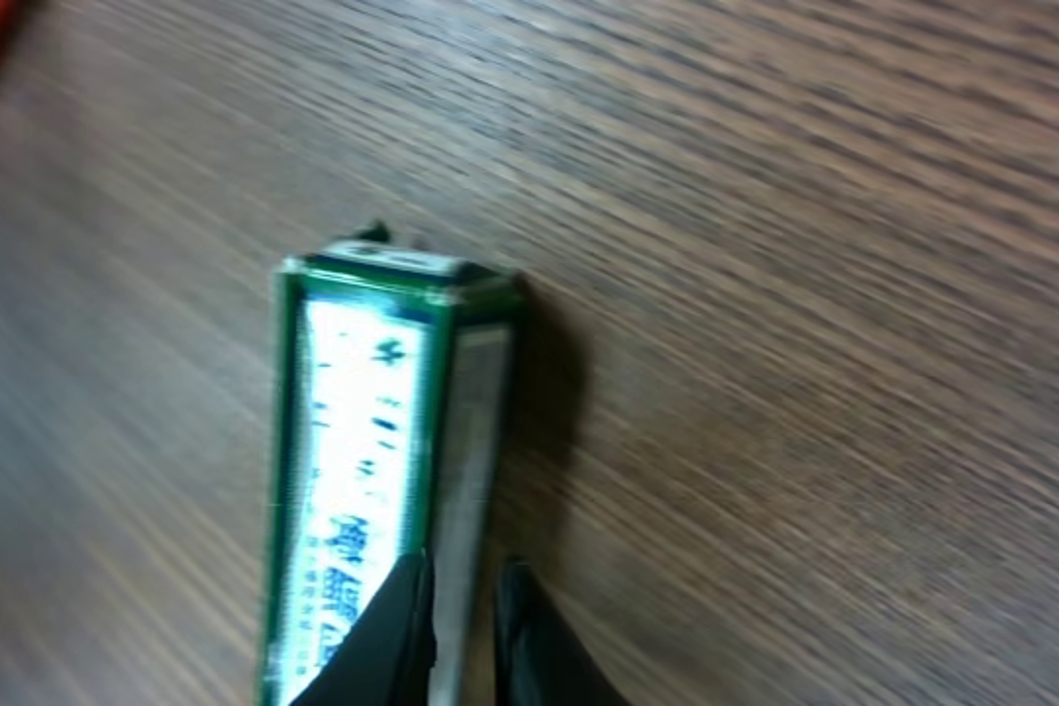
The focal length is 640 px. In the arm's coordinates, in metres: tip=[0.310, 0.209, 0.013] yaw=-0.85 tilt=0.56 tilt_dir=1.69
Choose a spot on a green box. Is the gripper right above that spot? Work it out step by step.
Green box: at (397, 316)
Spot straight below the gripper: (525, 525)
Error right in the picture: about -0.010 m
Error up in the picture: about 0.040 m
Picture right, in the arm's axes = (cos(yaw), sin(yaw)) = (cos(-0.85), sin(-0.85)) = (0.660, -0.751)
Picture up, in the arm's axes = (-sin(yaw), cos(yaw)) = (0.751, 0.660)
Move = error right * picture right + error up * picture up = -0.010 * (0.660, -0.751) + 0.040 * (0.751, 0.660) = (0.023, 0.034) m
New position = tip + move = (0.310, 0.209) + (0.023, 0.034) = (0.333, 0.243) m
Distance to move = sqrt(0.023^2 + 0.034^2) = 0.041 m
Lined up (within 0.02 m)? 0.041 >= 0.02, so no
